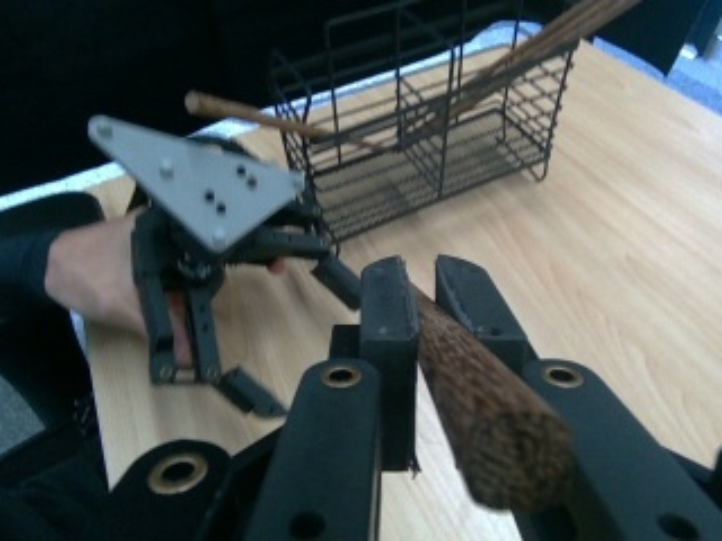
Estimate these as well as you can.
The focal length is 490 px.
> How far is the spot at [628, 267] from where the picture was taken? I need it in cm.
Depth: 36.3 cm.
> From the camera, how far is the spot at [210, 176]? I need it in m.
It's roughly 0.226 m from the lens.
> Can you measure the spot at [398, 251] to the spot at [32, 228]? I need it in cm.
They're about 30.6 cm apart.
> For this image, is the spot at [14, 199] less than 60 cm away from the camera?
no
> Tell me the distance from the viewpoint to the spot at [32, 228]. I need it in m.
Looks like 0.416 m.
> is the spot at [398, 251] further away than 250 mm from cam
yes
